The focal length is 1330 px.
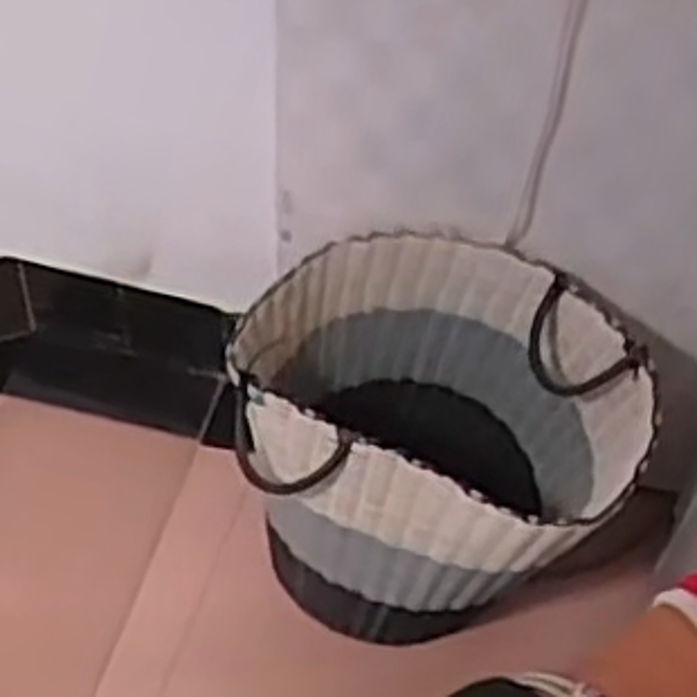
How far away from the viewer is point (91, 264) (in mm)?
1598

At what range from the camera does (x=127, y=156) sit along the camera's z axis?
4.969 feet

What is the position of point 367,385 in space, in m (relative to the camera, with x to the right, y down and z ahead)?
(0.021, 0.043, 1.545)

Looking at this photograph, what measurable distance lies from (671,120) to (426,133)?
23.4 cm

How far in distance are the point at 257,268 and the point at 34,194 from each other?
0.274 m

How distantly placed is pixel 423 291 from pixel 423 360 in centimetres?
11.6

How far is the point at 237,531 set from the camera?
1402 mm

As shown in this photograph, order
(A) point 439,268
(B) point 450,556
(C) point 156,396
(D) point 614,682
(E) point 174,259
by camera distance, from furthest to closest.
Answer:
(C) point 156,396, (E) point 174,259, (A) point 439,268, (B) point 450,556, (D) point 614,682

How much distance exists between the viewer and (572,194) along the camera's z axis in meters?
1.287

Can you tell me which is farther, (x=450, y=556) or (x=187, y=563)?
(x=187, y=563)

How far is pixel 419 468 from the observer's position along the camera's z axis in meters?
1.214

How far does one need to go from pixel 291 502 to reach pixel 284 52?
1.473 ft

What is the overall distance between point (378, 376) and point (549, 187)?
1.138ft

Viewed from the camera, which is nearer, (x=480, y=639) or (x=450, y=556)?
(x=450, y=556)

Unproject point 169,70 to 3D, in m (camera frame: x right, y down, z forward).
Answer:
(-0.191, -0.294, 1.436)

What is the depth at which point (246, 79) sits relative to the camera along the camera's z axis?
4.683 ft

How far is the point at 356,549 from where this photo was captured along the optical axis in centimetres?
134.2

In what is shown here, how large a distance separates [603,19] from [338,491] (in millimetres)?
471

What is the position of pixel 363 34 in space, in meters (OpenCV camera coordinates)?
(0.012, -0.305, 1.339)

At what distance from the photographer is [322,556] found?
1.371 meters

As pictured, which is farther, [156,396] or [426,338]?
[156,396]

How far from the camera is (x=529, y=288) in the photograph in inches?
54.49

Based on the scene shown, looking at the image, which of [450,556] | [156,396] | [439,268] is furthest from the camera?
[156,396]
